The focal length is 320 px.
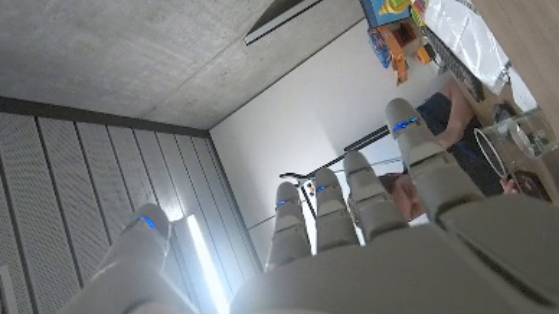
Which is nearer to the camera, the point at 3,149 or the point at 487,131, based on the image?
the point at 487,131

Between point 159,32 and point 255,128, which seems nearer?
point 159,32

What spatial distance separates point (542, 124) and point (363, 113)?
174.8 centimetres

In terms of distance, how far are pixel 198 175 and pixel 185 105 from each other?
484 mm

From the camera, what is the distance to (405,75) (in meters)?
2.015

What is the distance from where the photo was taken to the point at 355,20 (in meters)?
2.328

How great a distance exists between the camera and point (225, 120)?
2724 millimetres

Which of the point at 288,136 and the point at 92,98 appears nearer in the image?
the point at 92,98

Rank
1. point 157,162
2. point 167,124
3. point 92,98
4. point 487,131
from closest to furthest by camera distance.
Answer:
point 487,131 < point 92,98 < point 157,162 < point 167,124

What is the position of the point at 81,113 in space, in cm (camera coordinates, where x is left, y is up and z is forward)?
(110.7, 22.5, 168.0)

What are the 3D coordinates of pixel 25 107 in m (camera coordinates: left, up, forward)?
(1.211, 0.217, 1.407)

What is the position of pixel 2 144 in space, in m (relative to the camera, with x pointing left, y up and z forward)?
(1.182, 0.048, 1.247)

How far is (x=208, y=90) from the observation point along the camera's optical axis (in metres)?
2.174

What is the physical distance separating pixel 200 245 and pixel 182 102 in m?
0.907

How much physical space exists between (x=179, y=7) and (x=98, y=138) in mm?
822

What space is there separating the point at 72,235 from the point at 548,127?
1.604 meters

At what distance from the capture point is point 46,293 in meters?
1.146

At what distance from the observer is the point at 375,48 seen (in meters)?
2.104

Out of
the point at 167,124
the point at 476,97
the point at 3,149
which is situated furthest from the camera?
the point at 167,124

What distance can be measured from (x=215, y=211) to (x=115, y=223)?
0.871 metres

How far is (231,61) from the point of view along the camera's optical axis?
201.4 centimetres

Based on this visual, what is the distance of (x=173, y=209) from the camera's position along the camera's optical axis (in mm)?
1967

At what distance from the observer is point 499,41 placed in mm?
496
